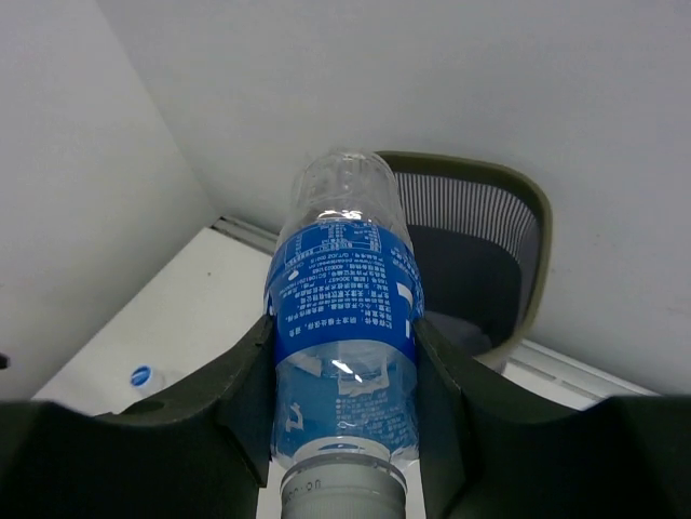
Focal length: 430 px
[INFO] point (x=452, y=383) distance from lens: 0.09 m
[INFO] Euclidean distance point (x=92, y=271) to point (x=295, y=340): 0.89 m
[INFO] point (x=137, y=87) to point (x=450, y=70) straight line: 0.64 m
